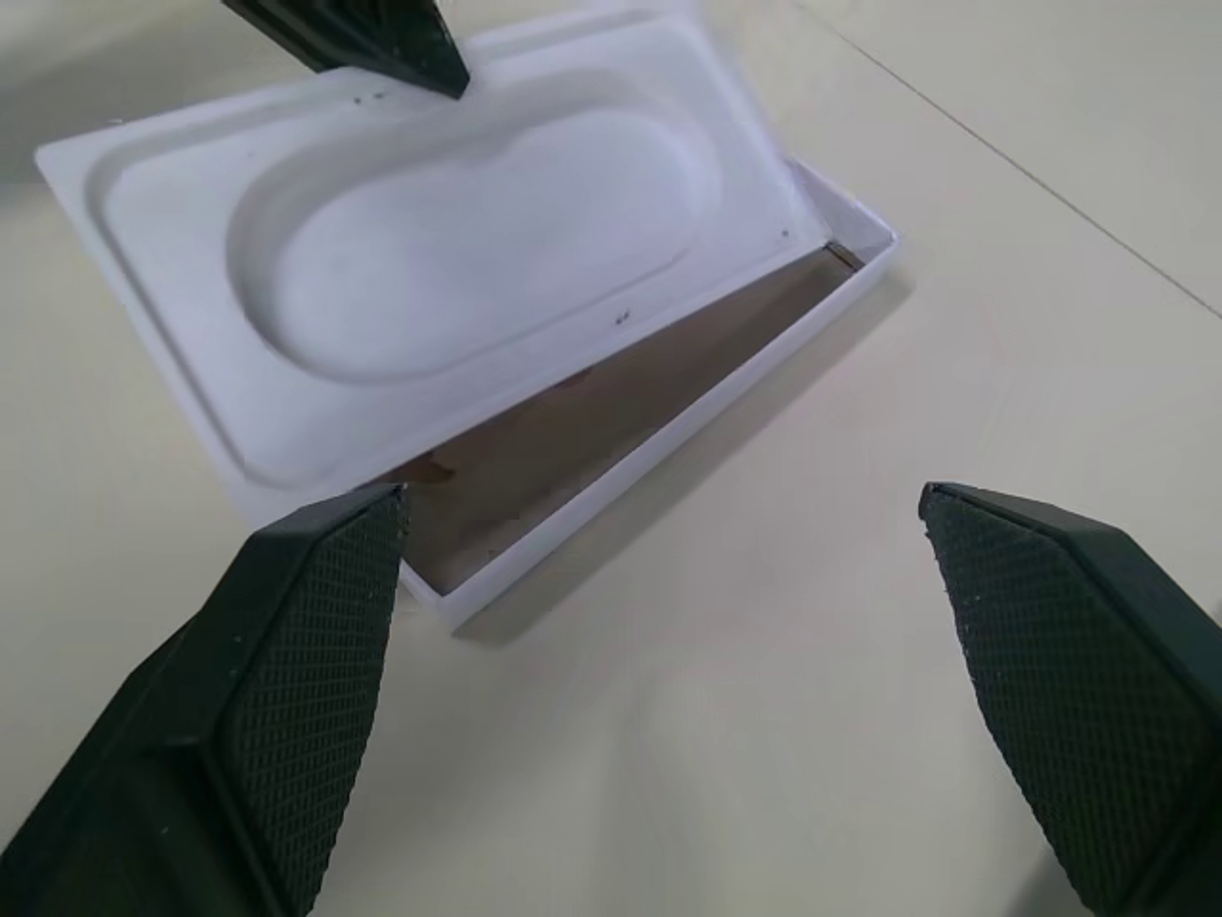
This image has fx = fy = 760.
Depth of the lid @ (x=358, y=262) from the viewer? -> About 150 mm.
Measured side to side, is the lid @ (x=358, y=262) larger than 60 mm? Answer yes or no. -> Yes.
